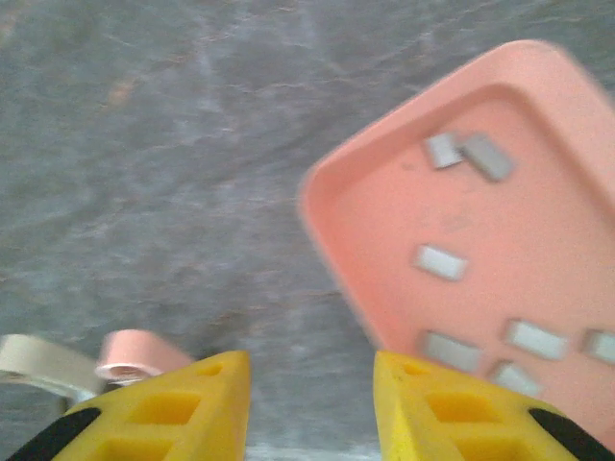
salmon tray (x, y) = <332, 230>
